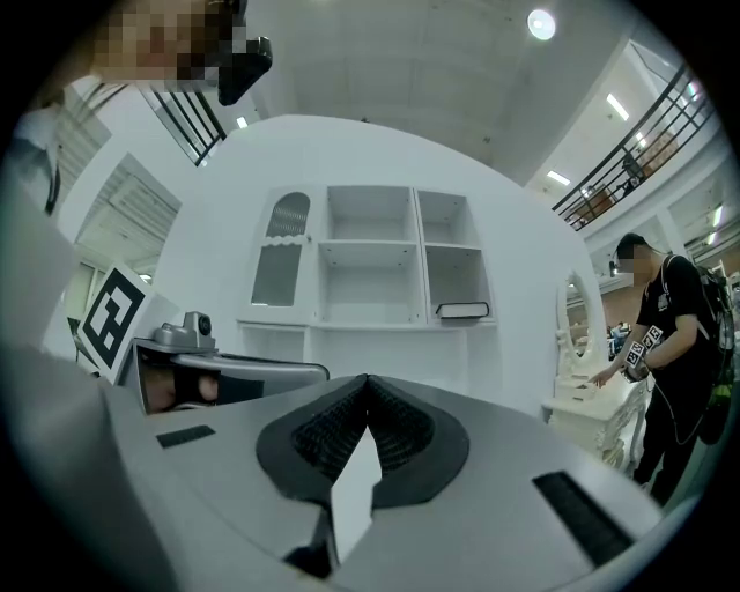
| the spot at pixel x=466, y=156 or the spot at pixel x=488, y=357 farther away | spot at pixel x=466, y=156 |
| distance to the spot at pixel x=520, y=193 minus distance to the spot at pixel x=288, y=268 (inches) | 19.1 |
| spatial distance the spot at pixel x=426, y=197 to the spot at pixel x=488, y=357 (inches) | 31.0 |
| the spot at pixel x=426, y=197 camera depth (inches) | 29.8 |
| viewer distance to the spot at pixel x=430, y=168 (inches) | 42.7 |
| Euclidean the spot at pixel x=288, y=268–the spot at pixel x=463, y=326 (inches) | 26.1 |
